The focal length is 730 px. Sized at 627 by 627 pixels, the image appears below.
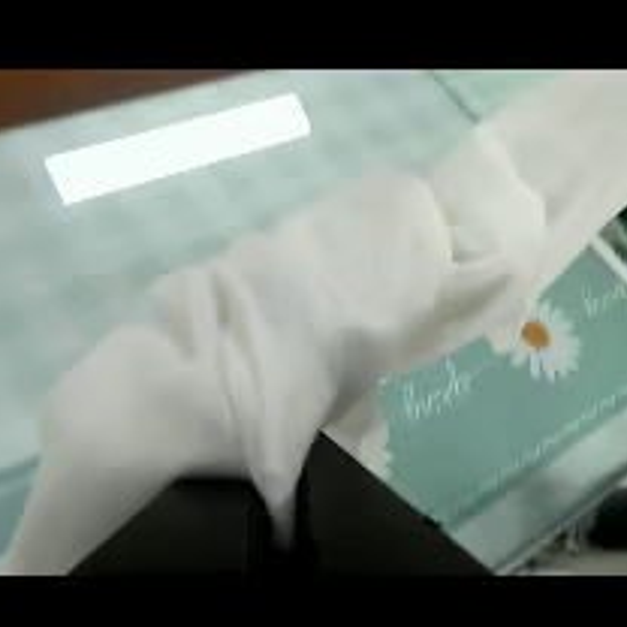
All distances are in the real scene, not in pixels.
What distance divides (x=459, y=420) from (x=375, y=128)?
1.398 ft

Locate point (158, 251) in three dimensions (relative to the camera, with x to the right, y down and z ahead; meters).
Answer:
(-0.167, -0.067, 0.776)

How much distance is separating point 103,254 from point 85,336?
0.101 metres

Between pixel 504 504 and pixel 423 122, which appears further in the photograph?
pixel 423 122

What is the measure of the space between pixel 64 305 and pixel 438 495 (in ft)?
1.369

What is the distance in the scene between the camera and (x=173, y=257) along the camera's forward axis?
77.5cm

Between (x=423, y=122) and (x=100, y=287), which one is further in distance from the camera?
(x=423, y=122)

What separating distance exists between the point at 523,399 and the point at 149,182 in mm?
490

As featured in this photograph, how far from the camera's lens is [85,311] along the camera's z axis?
2.333ft

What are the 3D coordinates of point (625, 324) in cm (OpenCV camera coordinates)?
(39.6, 1.4, 93.3)

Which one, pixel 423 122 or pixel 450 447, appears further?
pixel 423 122

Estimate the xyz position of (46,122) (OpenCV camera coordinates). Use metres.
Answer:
(-0.301, -0.216, 0.814)

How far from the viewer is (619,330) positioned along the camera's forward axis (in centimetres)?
92.7

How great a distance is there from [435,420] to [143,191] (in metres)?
0.411

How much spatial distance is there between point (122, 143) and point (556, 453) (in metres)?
0.604

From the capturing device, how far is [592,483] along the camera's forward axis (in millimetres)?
788

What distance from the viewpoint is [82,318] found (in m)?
0.707

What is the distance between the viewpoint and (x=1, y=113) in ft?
2.657

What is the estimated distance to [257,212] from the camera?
84.8 centimetres

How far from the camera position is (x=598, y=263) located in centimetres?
97.1

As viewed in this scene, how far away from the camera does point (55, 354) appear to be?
0.677 meters
